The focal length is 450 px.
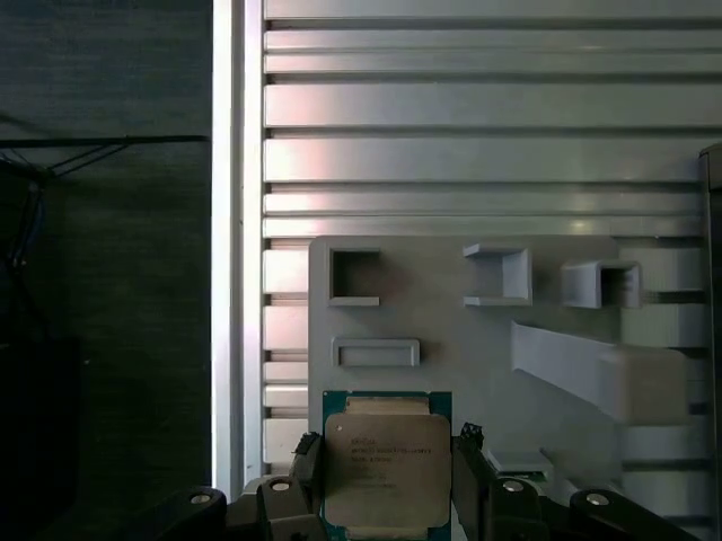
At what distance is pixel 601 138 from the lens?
31.9 cm

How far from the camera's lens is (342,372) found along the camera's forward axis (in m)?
0.31

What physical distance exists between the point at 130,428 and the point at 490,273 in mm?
1153

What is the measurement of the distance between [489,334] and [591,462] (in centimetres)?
11.5

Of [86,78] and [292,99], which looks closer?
[292,99]

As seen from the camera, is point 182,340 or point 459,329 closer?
point 459,329

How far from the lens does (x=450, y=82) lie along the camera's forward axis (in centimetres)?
32.0

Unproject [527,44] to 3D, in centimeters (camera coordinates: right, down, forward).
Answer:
(12.1, -16.8, 32.0)

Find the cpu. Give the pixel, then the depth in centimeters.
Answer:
[386,462], 15.1 centimeters

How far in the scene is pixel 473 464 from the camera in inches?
5.14

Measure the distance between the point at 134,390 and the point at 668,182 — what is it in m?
1.21

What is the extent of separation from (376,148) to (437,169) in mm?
46

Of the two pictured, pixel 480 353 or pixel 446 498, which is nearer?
pixel 446 498

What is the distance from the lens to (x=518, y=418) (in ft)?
1.01

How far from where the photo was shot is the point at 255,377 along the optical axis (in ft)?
1.03

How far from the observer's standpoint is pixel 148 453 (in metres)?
1.15

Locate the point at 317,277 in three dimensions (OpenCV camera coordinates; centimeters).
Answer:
(-2.9, 0.1, 31.1)

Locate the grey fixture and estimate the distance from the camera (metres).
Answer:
[446,322], 0.310 metres

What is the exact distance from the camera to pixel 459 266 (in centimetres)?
31.1
